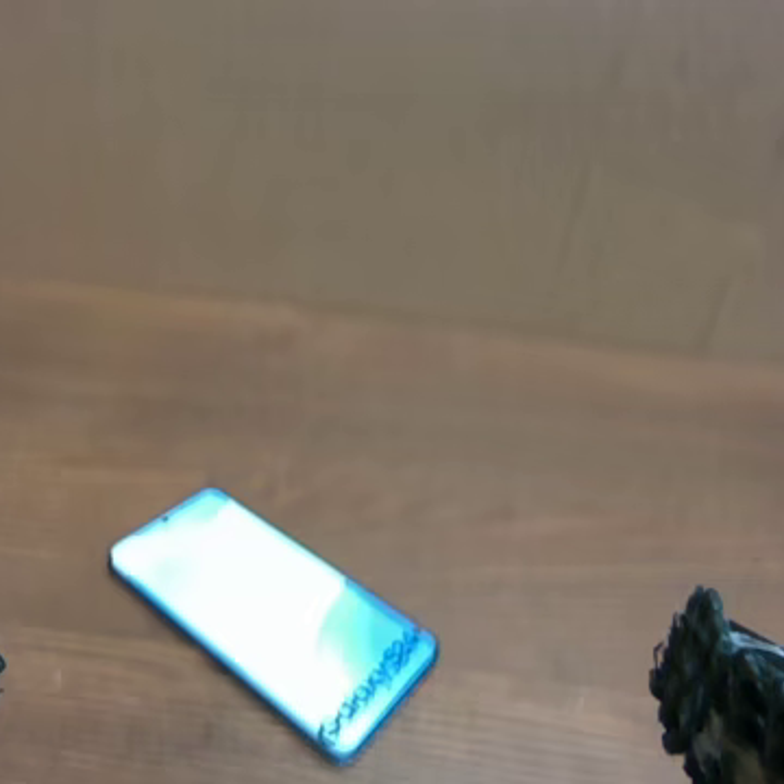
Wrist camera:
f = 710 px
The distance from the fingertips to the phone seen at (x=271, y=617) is 24.7 cm.
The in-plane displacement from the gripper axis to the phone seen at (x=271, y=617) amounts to 3.3 cm left and 16.7 cm down.
